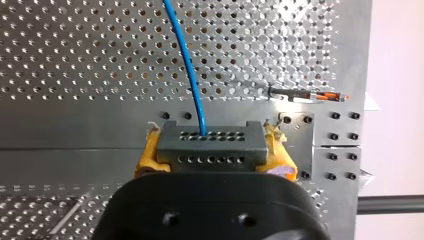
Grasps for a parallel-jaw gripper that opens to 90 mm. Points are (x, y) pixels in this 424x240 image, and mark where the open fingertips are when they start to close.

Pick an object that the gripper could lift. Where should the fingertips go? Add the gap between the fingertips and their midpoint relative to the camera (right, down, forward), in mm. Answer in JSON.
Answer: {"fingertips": [[312, 109], [317, 80]], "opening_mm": 29, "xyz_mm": [100, -28, 289]}

